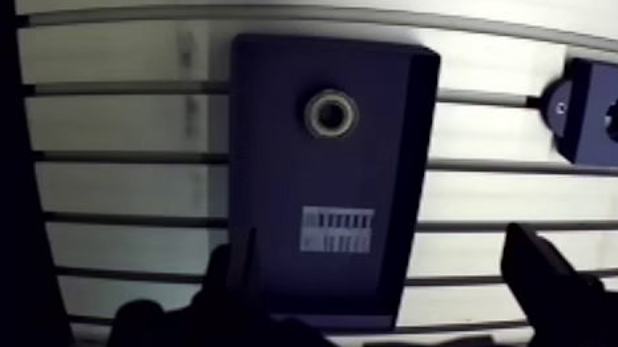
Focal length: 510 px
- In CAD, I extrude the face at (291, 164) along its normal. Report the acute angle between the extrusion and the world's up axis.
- 1°
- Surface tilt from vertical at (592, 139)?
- 89°
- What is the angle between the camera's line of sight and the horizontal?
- 67°
